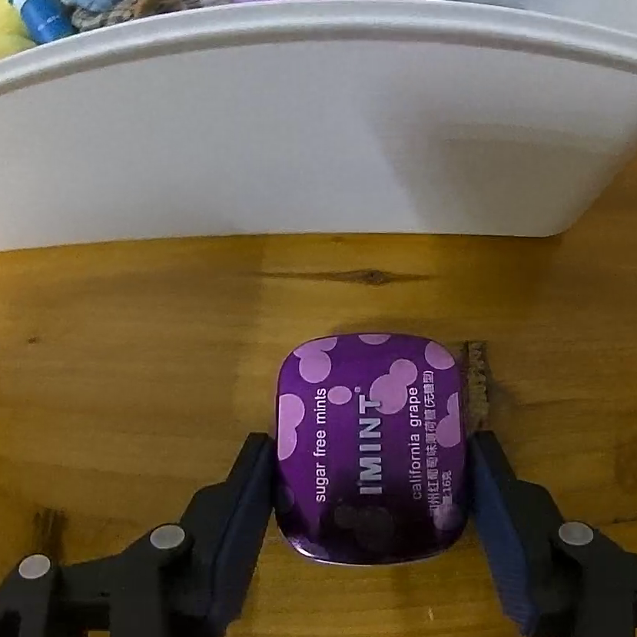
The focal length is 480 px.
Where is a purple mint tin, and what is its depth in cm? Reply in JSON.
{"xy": [373, 484], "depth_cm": 9.8}
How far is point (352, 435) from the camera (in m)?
0.103
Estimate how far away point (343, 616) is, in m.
0.121
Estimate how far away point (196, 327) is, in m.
0.161
